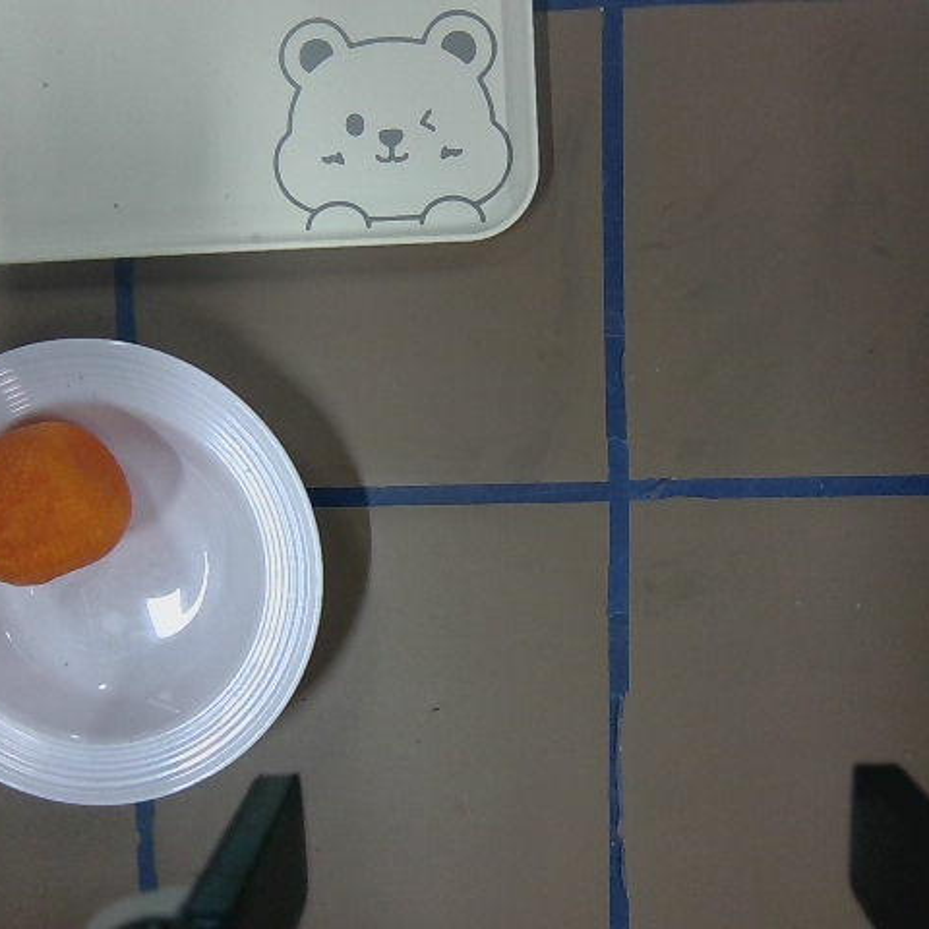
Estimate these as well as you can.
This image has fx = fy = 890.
* **hand lateral shift for the round plate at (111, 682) (centimetres; use signs: + is right):** -21.1
* **offset from gripper axis to the tray at (57, 130) (centimetres; use signs: + is right and down):** (-23.2, -19.5)
* **the orange separation from fingertips (centimetres):** 31.1
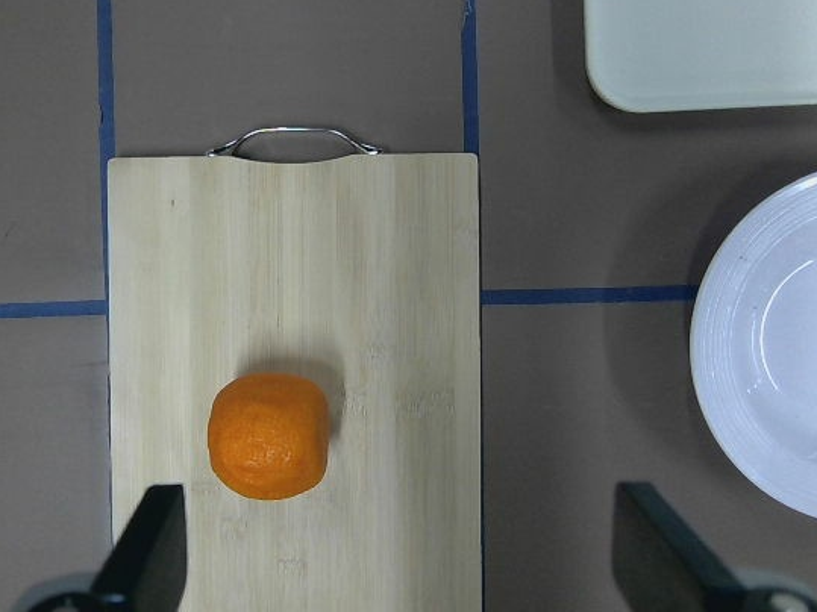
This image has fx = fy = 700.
* **hand lateral shift for the orange (centimetres; positive means right):** -5.2
* **the round plate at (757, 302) separation from fingertips (centimetres):** 37.3
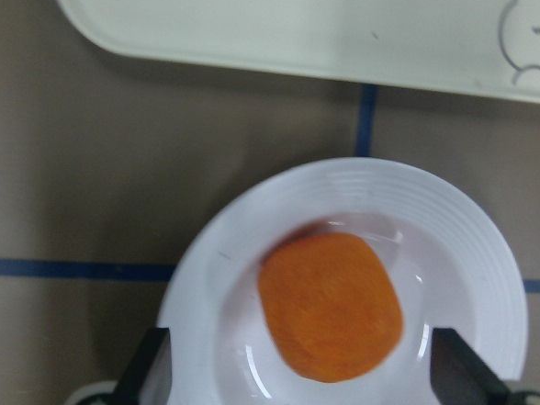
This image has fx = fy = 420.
* **hand lateral shift for the round plate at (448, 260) (centimetres; use signs: + is right):** 10.6
